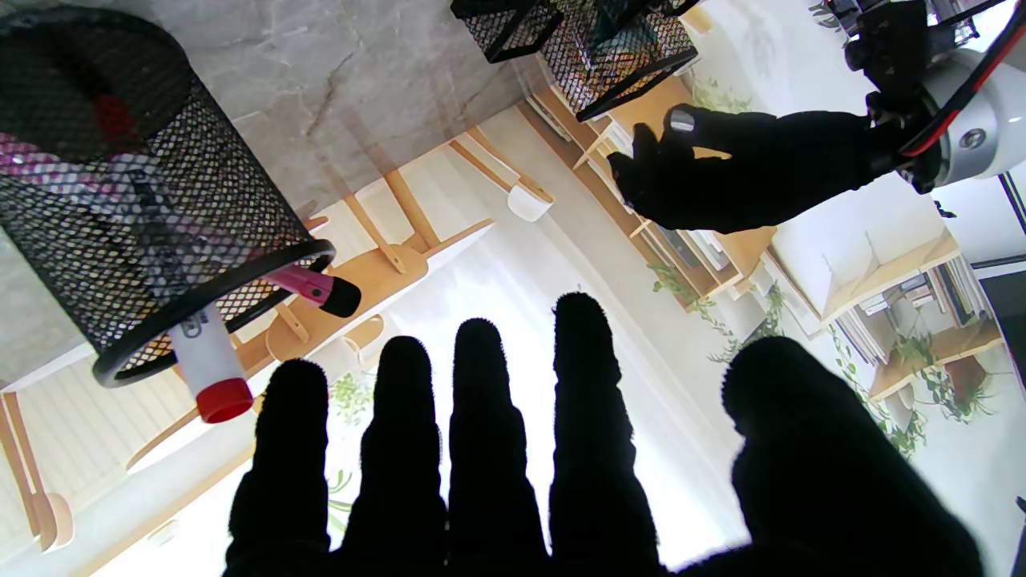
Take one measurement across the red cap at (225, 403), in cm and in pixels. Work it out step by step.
True span: about 1.1 cm
Edges: (216, 382), (231, 417)
Span in pixels = sqrt((231 - 216)^2 + (417 - 382)^2) = 38 px
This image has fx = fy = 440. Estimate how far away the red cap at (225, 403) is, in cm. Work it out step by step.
Distance = focal length * true span / span in pixels = 440 * 1.1 / 38 = 12.7 cm
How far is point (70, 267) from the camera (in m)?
0.137
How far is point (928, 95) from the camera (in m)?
0.247
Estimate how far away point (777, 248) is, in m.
0.641
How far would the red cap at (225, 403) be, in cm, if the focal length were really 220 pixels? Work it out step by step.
Distance = focal length * true span / span in pixels = 220 * 1.1 / 38 = 6.4 cm
